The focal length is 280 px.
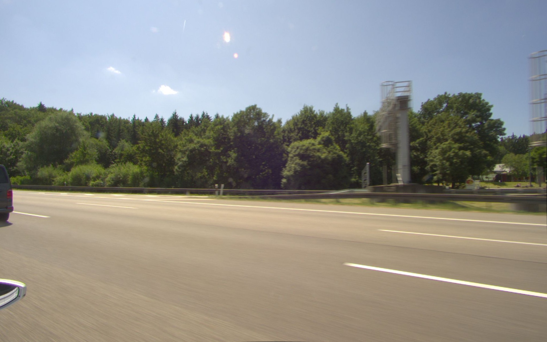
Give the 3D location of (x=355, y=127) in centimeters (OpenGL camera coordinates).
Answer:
(1273, 725, -4332)

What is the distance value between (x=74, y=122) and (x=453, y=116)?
77.0 m

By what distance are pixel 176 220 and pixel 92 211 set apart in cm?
529

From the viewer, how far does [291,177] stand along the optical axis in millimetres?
32762

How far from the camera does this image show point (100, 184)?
149ft

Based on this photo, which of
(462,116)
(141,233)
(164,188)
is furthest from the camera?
(462,116)

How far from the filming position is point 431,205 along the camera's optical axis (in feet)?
53.9

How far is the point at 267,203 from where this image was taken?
17.5 m

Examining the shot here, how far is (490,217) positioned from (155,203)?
17.4 m

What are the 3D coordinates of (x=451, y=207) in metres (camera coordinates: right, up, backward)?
(8.88, -1.51, -14.01)

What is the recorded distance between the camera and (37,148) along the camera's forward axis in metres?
56.9

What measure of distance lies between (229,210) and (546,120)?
16.0 metres

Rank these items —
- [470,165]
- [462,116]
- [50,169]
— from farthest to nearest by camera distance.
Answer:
[462,116]
[50,169]
[470,165]

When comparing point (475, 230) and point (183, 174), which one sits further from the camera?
point (183, 174)

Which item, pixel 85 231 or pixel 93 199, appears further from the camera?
pixel 93 199

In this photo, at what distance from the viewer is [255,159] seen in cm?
4097

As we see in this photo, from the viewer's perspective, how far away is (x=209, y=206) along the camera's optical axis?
1554 centimetres

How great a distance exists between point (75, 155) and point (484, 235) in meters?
62.7

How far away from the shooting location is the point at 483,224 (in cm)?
954

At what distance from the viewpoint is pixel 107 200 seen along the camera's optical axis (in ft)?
65.0

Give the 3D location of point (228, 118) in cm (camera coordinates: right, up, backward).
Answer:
(-659, 800, -4023)

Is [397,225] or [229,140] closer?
[397,225]

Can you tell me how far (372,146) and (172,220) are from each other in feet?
131
